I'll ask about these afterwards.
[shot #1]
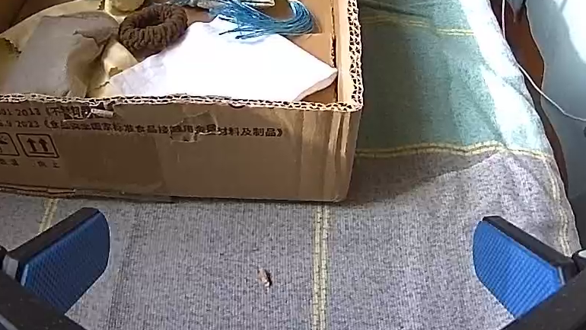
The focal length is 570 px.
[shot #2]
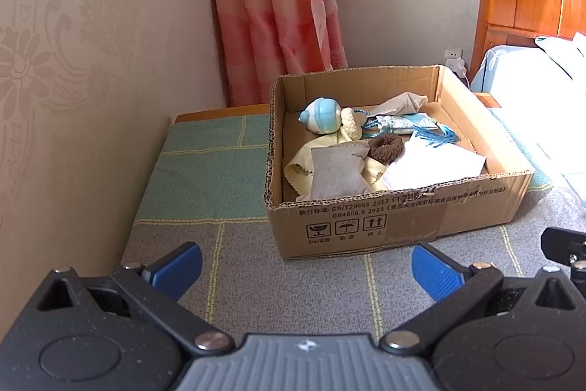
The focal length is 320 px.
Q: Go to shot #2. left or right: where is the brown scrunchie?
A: right
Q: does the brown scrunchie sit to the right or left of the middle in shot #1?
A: left
